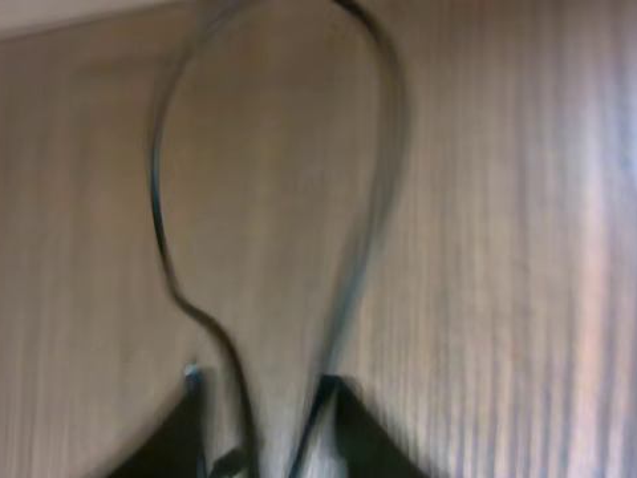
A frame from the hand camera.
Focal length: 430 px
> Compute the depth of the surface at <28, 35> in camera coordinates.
About 0.315 m.
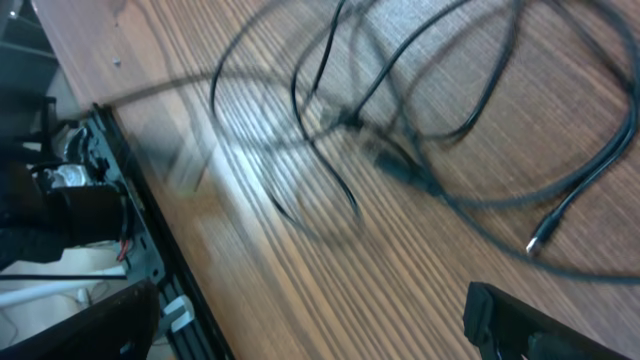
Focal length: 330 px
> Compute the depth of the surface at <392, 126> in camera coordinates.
About 0.228 m.
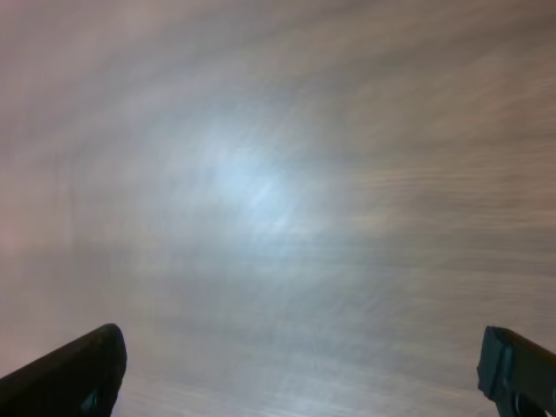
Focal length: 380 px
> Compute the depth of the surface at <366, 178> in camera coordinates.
About 0.243 m.
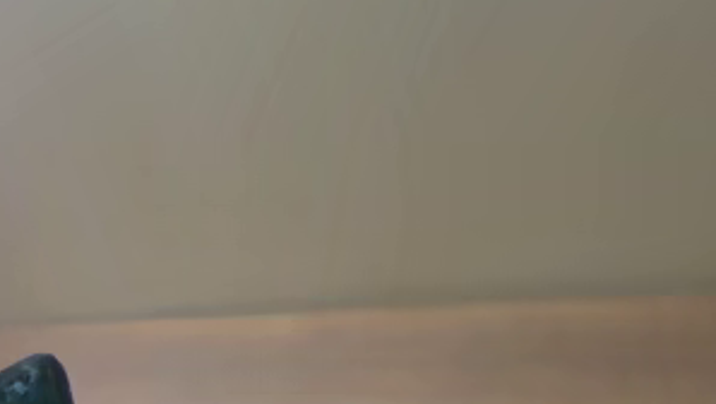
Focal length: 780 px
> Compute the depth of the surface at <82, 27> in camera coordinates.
About 0.753 m.
